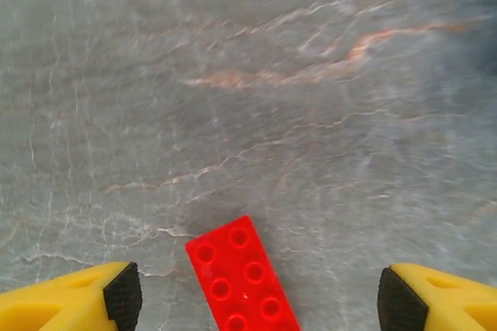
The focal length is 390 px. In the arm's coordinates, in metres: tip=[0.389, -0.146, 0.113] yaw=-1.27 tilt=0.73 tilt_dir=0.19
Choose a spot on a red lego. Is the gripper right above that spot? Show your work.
Red lego: at (254, 315)
Going straight down, the gripper lands at: (245, 266)
Offset right in the picture: about 0.003 m
Offset up in the picture: about -0.020 m
Picture right, in the arm's axes = (cos(yaw), sin(yaw)) = (cos(-1.27), sin(-1.27)) = (0.296, -0.955)
Picture up, in the arm's axes = (-sin(yaw), cos(yaw)) = (0.955, 0.296)
Move = offset right * picture right + offset up * picture up = 0.003 * (0.296, -0.955) + (-0.020) * (0.955, 0.296) = (-0.018, -0.009) m
Target = tip + move = (0.389, -0.146) + (-0.018, -0.009) = (0.371, -0.155) m
Length of the move = sqrt((-0.018)^2 + (-0.009)^2) = 0.02012 m
Lined up (within 0.02 m)? 0.02012 >= 0.02, so no
